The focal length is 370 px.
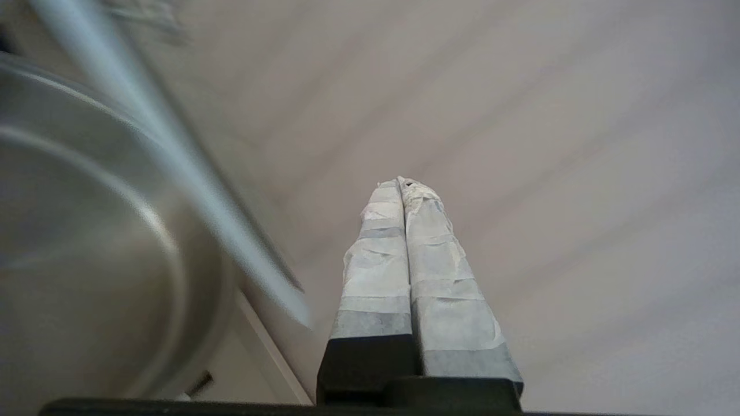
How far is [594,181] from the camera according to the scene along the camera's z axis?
0.317m

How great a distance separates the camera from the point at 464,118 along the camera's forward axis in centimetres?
35.0

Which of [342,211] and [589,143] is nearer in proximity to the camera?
[589,143]

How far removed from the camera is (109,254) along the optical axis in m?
0.368

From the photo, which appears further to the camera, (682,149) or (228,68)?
(228,68)

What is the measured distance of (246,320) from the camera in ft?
1.509

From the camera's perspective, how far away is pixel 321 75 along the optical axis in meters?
0.404

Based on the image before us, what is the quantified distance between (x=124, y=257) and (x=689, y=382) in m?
0.528

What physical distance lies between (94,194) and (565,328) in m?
0.482

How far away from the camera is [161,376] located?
0.319 m

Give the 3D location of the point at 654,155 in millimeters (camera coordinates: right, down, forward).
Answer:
(231, -44, 299)

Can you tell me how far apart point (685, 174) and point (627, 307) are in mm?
119

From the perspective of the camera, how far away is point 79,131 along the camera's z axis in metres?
0.364

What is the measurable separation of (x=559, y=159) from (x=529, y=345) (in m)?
0.175

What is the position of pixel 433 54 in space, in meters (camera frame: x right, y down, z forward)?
(0.059, -0.148, 0.355)

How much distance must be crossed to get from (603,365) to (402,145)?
0.895 feet

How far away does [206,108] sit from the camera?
47.8 cm

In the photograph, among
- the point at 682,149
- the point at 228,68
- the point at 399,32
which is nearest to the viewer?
the point at 682,149

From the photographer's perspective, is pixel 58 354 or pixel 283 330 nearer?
pixel 58 354

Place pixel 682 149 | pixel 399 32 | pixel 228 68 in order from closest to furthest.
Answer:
pixel 682 149 → pixel 399 32 → pixel 228 68

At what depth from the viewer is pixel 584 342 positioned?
1.084 ft

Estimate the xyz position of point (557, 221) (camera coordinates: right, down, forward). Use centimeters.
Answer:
(16.6, 1.0, 32.9)

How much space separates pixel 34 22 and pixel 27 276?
0.385 meters
